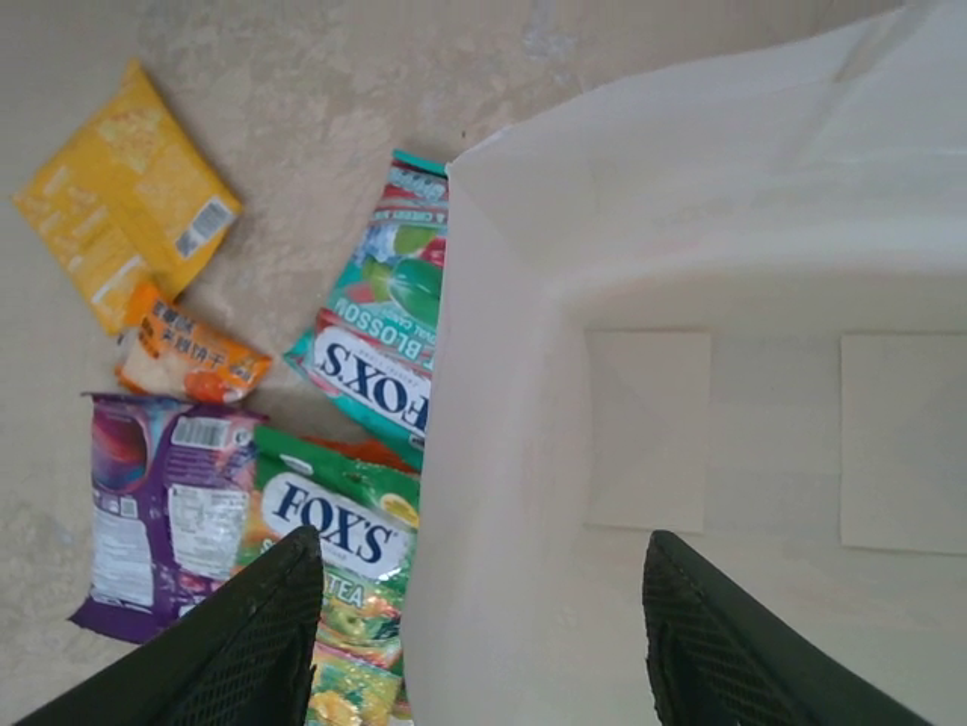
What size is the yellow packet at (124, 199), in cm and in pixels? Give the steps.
Actual span ~ 12.9 cm
Endpoints: (75, 131), (186, 285)
Span in pixels = sqrt((186 - 75)**2 + (285 - 131)**2) = 190 px
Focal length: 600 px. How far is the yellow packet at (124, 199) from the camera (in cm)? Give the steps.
Depth = focal length * actual span / span in pixels = 600 * 12.9 / 190 = 40.7 cm
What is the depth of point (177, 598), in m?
0.382
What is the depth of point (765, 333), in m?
0.312
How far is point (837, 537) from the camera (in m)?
0.306
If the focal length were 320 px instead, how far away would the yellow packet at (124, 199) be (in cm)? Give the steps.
Depth = focal length * actual span / span in pixels = 320 * 12.9 / 190 = 21.7 cm
